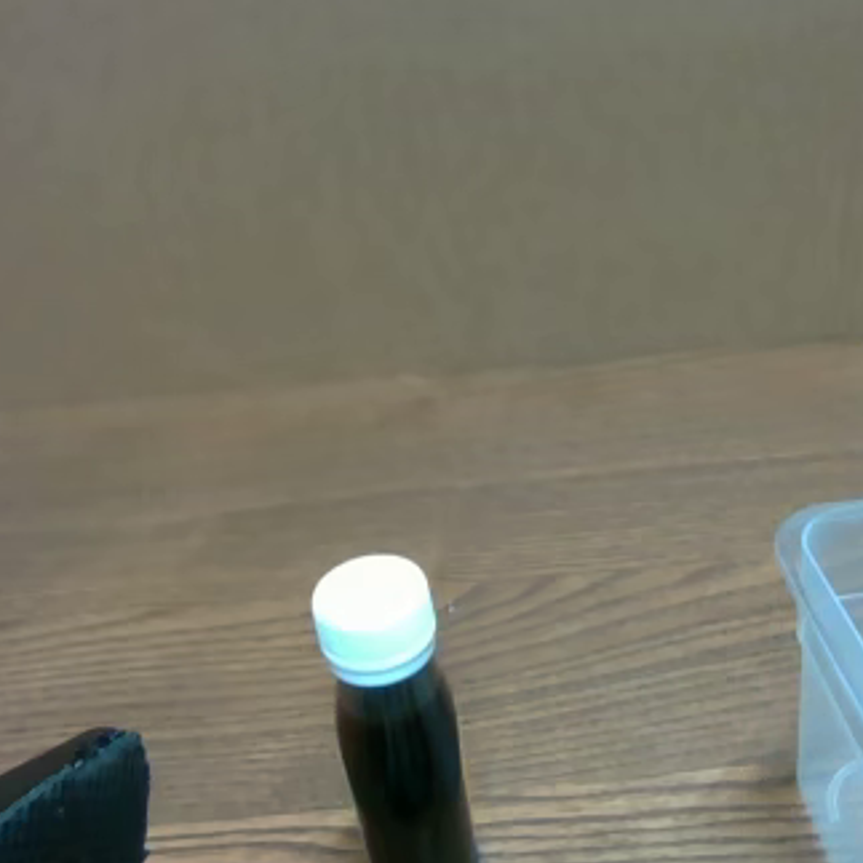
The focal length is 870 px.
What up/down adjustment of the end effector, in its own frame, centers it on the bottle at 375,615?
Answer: Shift 51 mm down.
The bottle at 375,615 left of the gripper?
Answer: yes
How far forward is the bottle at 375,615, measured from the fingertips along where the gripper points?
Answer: The bottle at 375,615 is 102 mm ahead.
